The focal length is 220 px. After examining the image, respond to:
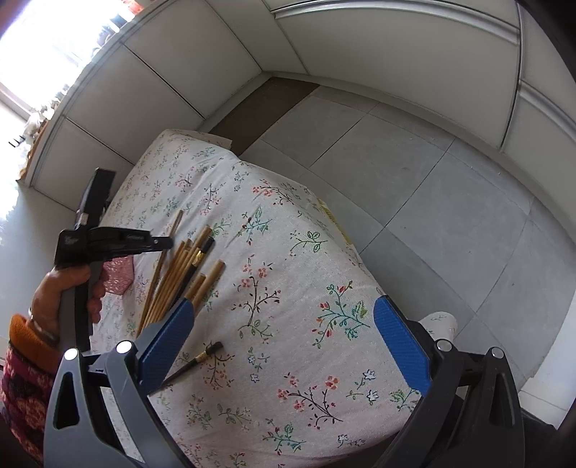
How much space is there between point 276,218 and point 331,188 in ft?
1.320

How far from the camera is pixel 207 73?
78.8 centimetres

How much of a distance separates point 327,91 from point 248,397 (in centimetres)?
96.7

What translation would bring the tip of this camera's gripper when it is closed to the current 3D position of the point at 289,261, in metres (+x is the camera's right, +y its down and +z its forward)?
(0.003, -0.016, 0.069)

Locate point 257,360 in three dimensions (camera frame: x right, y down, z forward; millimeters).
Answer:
(-24, 110, 177)

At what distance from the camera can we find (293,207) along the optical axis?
0.746 feet

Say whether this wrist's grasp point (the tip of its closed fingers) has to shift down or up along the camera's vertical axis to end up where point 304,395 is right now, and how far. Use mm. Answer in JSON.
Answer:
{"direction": "down", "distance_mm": 90}

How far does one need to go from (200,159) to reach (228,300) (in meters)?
0.272

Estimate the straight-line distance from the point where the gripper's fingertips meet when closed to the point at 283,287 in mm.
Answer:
63

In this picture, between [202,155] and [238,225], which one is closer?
[238,225]

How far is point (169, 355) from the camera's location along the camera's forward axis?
7.8 centimetres

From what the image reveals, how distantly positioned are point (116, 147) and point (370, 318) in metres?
1.144

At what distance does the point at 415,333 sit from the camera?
72 millimetres

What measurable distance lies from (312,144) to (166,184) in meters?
0.476

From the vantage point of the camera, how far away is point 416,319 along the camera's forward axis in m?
0.381

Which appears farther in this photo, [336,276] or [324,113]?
[324,113]

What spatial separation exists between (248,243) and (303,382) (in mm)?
145

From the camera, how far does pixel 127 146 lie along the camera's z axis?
0.786m

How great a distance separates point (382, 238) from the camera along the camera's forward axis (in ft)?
1.551

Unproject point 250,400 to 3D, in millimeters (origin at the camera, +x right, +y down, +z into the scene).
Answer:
(-31, 150, 164)

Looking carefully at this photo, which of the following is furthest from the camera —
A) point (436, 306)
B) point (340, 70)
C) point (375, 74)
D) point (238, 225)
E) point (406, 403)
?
point (340, 70)

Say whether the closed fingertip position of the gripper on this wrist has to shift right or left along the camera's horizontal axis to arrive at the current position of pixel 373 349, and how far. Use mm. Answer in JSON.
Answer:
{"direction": "right", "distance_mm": 64}

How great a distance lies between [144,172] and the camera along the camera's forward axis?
487 mm

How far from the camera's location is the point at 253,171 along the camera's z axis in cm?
27.8

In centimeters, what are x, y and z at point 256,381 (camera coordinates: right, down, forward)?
(-2.5, 12.9, 17.0)

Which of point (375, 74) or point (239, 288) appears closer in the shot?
point (239, 288)

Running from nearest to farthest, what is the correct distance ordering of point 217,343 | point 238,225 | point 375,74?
point 217,343, point 238,225, point 375,74
